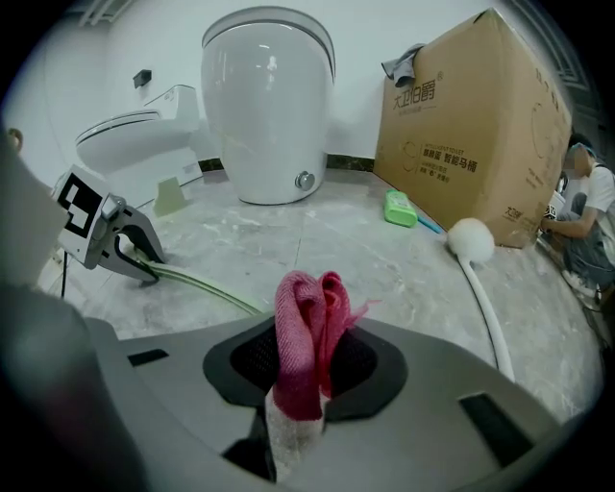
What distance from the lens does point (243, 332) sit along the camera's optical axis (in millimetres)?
64

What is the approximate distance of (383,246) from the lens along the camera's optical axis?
26.2cm

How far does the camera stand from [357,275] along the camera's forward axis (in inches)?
8.16

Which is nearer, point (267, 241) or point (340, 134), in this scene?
point (267, 241)

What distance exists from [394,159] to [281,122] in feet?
1.972

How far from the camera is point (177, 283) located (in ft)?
0.578

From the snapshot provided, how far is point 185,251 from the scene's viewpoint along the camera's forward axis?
236mm

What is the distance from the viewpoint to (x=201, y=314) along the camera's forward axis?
0.146 meters

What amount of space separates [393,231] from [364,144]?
31.37 inches

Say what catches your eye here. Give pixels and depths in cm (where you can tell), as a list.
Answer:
- handle (197,282): 17.4 cm
- folded pink cloth (306,323)

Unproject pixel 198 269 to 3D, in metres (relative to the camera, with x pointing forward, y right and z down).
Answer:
(0.204, -0.184, 0.044)

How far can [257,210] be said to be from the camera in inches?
14.63

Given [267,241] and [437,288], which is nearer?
[437,288]

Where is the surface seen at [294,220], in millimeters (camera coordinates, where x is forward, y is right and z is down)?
(332, -36, -52)

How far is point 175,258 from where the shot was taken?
0.711 ft

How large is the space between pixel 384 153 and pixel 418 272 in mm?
763

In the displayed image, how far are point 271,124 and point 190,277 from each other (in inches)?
12.46

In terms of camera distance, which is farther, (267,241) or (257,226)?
(257,226)
